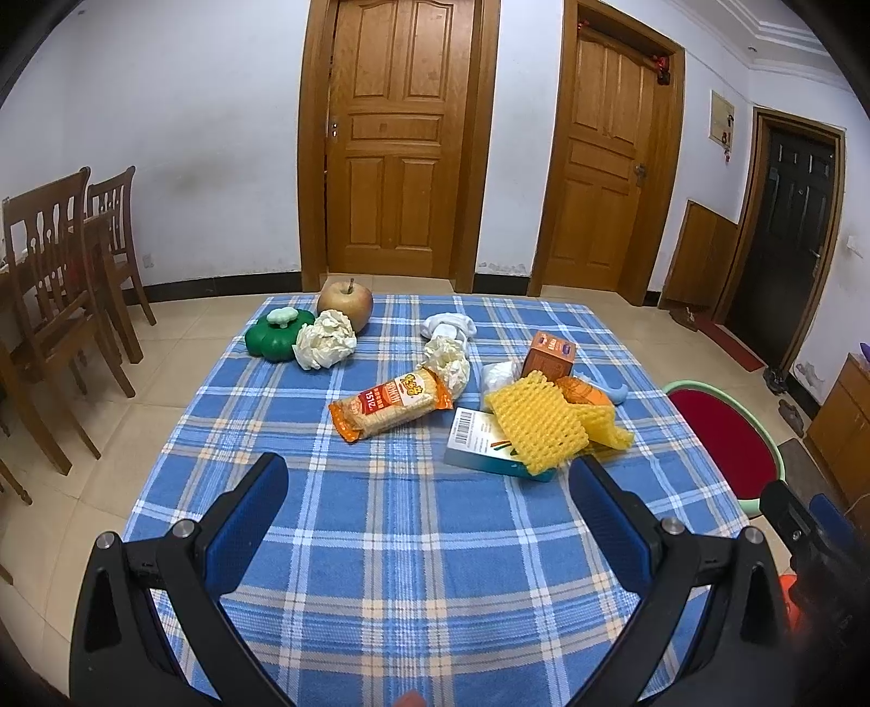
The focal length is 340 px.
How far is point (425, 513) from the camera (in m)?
0.22
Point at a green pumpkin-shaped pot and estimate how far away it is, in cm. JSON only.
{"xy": [272, 338], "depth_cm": 34.8}
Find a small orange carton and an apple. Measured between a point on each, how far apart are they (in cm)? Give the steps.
Small orange carton: pixel (548, 354), depth ≈ 32.4 cm
Apple: pixel (345, 305), depth ≈ 37.7 cm
Gap across the image ≈ 22.6 cm
Depth gap = 37.7 - 32.4 = 5.3 cm
Straight-line distance = √(gap across the image² + depth gap²) = √(22.6² + 5.3²) = 23.2 cm
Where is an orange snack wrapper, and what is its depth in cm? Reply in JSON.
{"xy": [389, 405], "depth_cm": 27.3}
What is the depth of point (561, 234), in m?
2.00
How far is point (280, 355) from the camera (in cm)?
34.7
